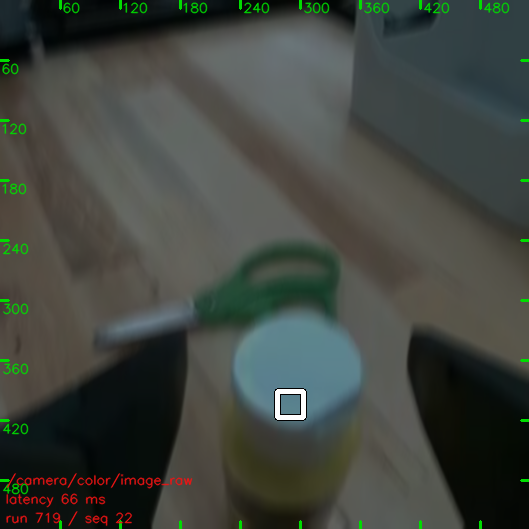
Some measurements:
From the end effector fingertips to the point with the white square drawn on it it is 0.023 m.
